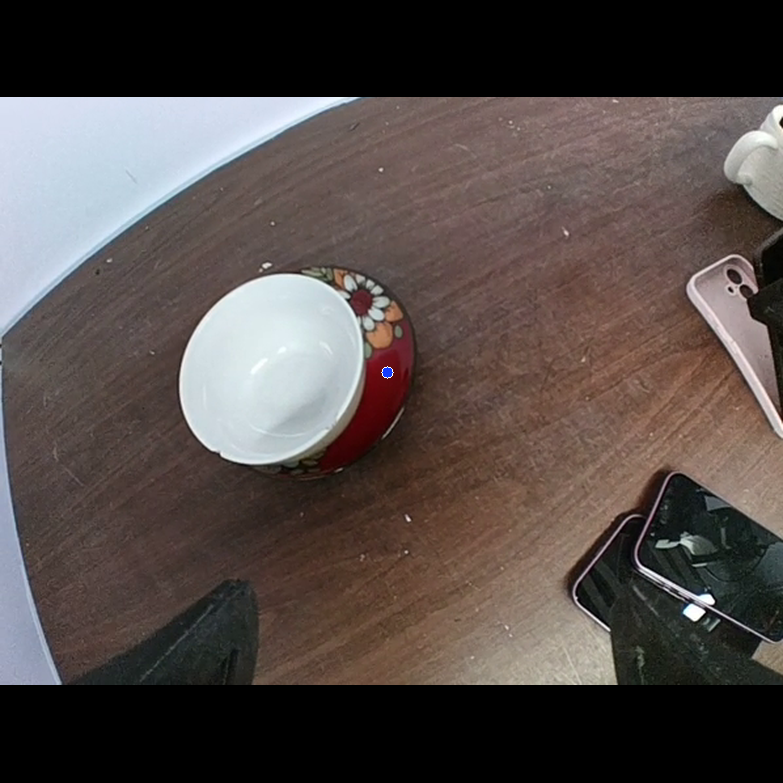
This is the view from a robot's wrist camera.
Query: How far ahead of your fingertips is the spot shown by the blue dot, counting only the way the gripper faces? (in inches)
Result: 7.9
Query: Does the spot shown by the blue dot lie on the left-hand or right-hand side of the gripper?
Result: left
